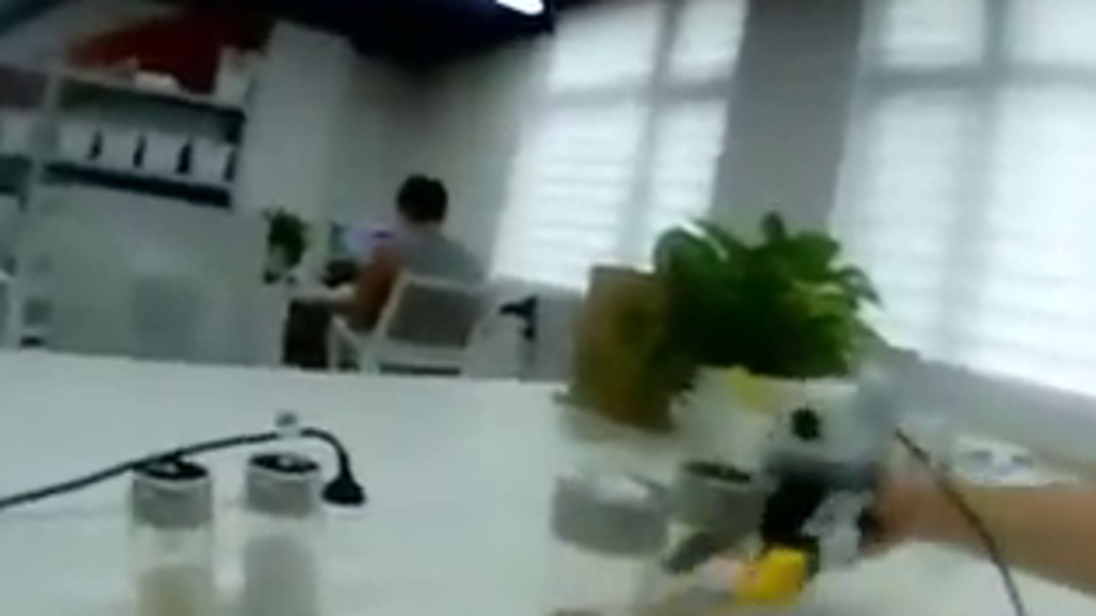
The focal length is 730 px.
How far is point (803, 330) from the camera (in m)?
1.06
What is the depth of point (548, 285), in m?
4.13
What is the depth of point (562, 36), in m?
4.27
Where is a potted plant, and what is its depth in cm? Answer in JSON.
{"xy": [758, 313], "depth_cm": 105.4}
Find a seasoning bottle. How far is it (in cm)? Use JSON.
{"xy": [611, 516], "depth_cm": 31.4}
